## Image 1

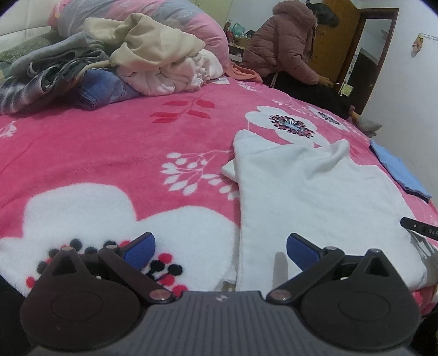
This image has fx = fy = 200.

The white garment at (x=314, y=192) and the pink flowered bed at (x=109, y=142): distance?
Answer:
About 269 millimetres
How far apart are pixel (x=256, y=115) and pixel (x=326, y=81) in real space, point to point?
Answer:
About 821 millimetres
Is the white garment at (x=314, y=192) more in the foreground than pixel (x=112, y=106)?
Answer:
Yes
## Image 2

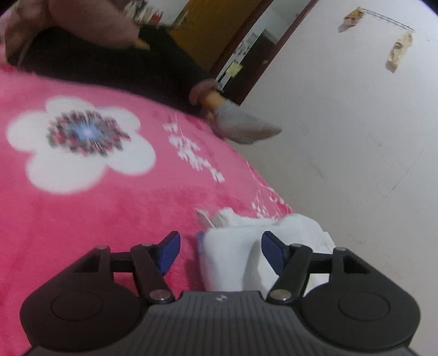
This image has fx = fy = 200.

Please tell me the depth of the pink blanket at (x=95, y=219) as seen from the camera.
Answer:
About 165 millimetres
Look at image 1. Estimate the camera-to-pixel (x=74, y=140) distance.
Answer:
About 213 millimetres
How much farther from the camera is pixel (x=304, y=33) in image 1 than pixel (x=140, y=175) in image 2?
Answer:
507 millimetres
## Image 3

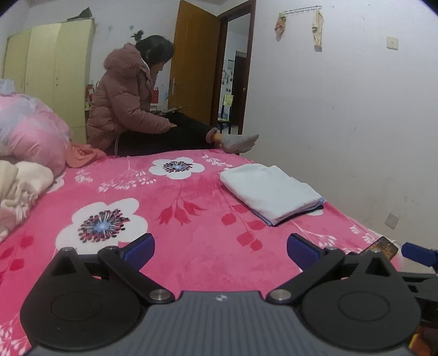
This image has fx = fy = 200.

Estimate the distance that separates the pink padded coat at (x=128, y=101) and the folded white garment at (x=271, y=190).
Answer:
About 734 millimetres
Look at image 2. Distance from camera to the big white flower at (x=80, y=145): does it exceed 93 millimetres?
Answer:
Yes
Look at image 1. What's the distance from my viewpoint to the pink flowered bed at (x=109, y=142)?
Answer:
About 231 millimetres
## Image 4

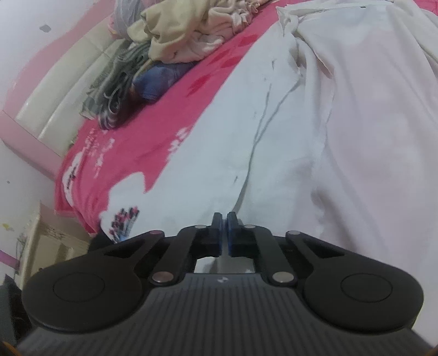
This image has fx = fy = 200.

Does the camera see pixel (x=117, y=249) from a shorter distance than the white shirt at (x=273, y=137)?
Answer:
Yes
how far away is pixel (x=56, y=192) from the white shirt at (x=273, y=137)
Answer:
About 877 millimetres
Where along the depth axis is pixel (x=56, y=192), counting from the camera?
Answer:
About 638 millimetres
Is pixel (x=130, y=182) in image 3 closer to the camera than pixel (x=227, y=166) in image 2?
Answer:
No
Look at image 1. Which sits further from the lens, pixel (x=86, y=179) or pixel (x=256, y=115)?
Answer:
Pixel (x=256, y=115)
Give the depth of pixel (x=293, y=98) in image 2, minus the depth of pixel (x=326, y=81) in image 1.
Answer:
235 millimetres
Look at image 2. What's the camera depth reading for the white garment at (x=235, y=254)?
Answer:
About 152 millimetres
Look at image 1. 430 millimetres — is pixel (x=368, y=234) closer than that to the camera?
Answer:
Yes
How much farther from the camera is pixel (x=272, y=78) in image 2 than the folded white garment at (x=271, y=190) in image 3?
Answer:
698 millimetres
